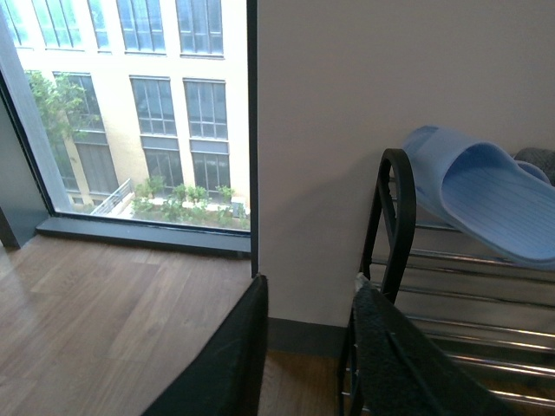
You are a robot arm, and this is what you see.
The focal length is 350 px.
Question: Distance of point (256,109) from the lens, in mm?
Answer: 518

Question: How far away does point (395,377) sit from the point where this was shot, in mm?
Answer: 71

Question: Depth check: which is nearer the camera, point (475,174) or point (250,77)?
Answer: point (475,174)

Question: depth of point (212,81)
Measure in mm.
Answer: 857

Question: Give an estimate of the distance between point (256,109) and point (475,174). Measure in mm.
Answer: 308

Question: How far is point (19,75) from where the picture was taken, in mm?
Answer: 939

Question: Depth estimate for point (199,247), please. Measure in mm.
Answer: 1099

